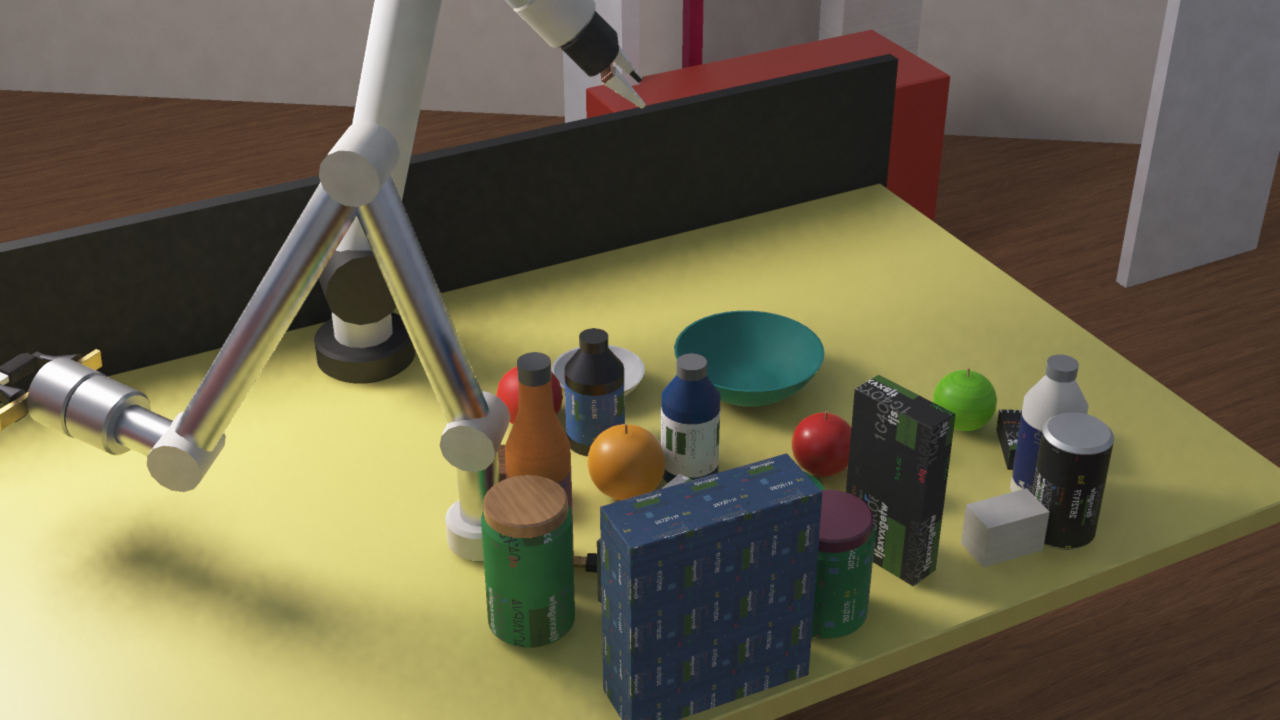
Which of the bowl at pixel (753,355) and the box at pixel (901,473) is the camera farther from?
The bowl.

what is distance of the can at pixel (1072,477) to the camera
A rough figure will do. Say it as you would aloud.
One hundred fifty-one centimetres.

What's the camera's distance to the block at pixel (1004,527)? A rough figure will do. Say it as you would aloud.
One hundred fifty-two centimetres.

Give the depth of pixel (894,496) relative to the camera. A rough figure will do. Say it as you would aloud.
One hundred forty-nine centimetres.

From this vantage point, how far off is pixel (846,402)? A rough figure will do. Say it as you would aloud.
One hundred seventy-seven centimetres.

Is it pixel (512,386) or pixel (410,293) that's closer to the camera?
Pixel (410,293).

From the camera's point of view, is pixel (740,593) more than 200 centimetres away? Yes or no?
No.

